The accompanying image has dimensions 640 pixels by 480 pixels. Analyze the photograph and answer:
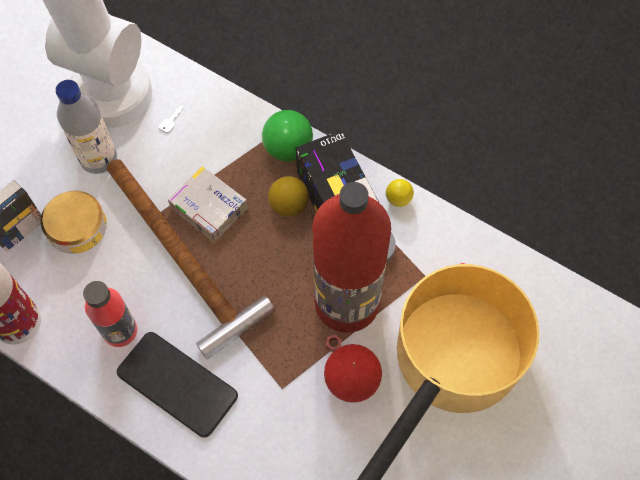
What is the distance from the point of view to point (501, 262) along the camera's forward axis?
1221 mm

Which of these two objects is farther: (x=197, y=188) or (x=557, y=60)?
(x=557, y=60)

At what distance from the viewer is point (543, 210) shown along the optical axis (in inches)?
85.98

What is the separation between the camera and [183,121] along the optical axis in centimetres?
132.0

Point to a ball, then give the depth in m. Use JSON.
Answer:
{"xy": [399, 192], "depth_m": 1.225}

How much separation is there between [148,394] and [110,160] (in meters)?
0.351

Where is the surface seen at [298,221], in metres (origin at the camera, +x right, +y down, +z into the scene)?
(-0.030, -0.026, 1.247)

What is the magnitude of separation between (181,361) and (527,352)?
44.5 centimetres

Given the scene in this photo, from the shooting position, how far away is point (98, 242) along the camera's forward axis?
1231 millimetres

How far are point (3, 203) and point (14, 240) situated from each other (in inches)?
3.07

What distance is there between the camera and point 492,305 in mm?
1188

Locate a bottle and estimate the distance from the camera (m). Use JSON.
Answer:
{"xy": [350, 258], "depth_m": 0.962}

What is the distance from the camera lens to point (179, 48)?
239.6cm

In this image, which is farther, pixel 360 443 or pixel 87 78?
pixel 87 78

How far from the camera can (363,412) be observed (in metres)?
1.133

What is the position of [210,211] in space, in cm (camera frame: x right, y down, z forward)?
(-15.2, -3.9, 122.3)

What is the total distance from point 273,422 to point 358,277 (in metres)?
0.250

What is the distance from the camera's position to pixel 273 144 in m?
1.236

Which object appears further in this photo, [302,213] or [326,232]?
[302,213]
